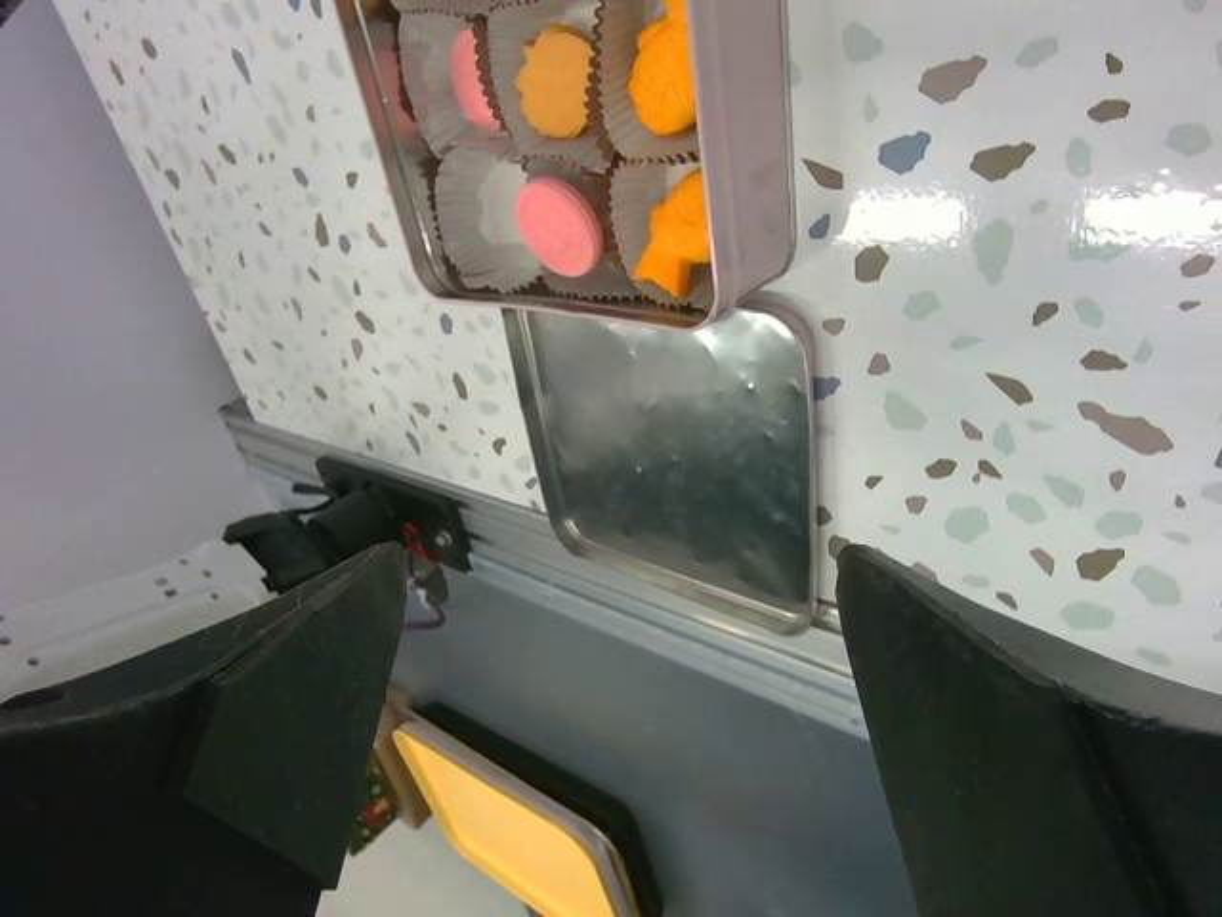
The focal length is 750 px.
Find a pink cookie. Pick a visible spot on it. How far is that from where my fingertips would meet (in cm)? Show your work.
Where the fingertips would meet: at (618, 560), depth: about 14.9 cm
Pink cookie: at (558, 220), depth: about 31.4 cm
Ahead = object depth - fingertip depth = 31.4 - 14.9 = 16.5 cm
Right of the fingertips: about -2.7 cm
Down from the fingertips: about -12.2 cm
Total distance = sqrt(ahead^2 + right^2 + down^2) = sqrt(16.5^2 + (-2.7)^2 + (-12.2)^2) = 20.7 cm
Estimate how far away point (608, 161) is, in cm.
30.0
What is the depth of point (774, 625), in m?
0.415
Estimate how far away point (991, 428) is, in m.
0.291
